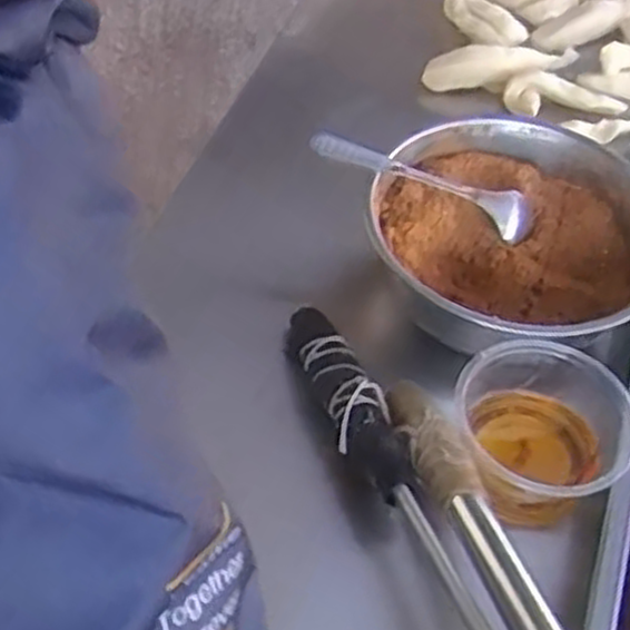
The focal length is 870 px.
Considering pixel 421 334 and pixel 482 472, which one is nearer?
pixel 482 472

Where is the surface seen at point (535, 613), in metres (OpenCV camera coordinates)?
(0.096, 0.131, 0.383)

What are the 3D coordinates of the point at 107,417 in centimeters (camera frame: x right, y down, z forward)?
(-5.3, 2.6, 21.8)

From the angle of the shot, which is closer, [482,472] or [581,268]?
[482,472]

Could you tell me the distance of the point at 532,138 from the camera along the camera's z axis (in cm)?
59.9

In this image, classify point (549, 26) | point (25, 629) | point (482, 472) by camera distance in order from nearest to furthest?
1. point (25, 629)
2. point (482, 472)
3. point (549, 26)

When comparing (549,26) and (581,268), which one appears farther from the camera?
(549,26)

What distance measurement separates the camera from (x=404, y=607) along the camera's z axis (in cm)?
49.4

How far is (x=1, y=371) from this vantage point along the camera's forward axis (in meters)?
0.203

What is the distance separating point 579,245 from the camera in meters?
0.575

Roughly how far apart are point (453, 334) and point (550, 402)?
0.068 metres

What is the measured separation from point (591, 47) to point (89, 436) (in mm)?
666

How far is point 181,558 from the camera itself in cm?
24.5

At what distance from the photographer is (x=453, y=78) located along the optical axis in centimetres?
72.2

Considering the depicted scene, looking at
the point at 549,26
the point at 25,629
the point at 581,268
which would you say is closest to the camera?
the point at 25,629

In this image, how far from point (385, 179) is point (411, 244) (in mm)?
45

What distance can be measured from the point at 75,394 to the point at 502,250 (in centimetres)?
39.2

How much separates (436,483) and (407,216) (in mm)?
181

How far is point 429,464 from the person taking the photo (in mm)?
458

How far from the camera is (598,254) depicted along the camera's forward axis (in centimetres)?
56.6

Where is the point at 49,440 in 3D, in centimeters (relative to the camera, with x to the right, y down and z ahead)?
(-6.6, 3.1, 21.3)

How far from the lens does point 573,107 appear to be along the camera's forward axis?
724 millimetres
